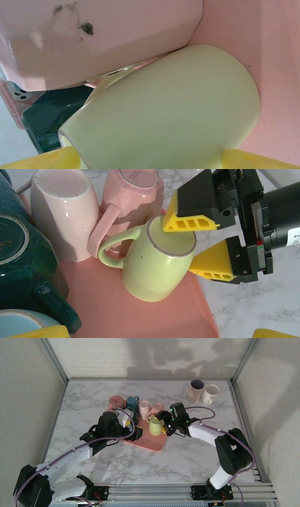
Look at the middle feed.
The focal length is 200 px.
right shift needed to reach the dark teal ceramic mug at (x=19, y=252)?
no

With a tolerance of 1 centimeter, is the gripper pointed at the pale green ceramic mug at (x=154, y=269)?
no

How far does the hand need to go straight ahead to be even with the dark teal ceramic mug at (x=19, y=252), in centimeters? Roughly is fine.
6 centimeters

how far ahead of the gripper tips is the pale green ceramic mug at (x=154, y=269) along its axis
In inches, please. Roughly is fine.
5 inches

